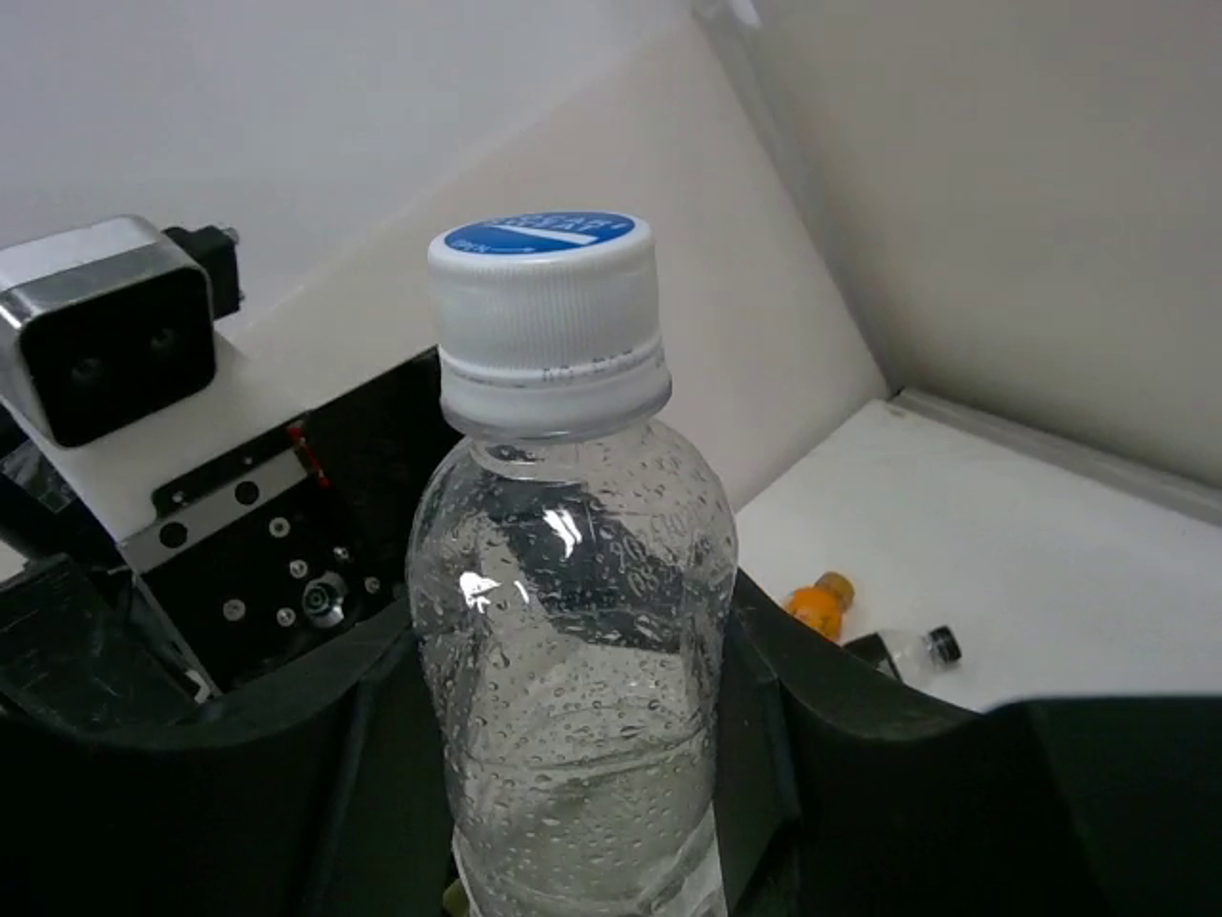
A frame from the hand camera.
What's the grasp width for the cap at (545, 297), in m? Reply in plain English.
It's about 0.03 m across.
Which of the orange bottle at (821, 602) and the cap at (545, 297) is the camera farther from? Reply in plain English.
The orange bottle, by depth.
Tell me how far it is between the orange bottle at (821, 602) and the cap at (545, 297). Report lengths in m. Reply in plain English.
My estimate is 0.73 m.
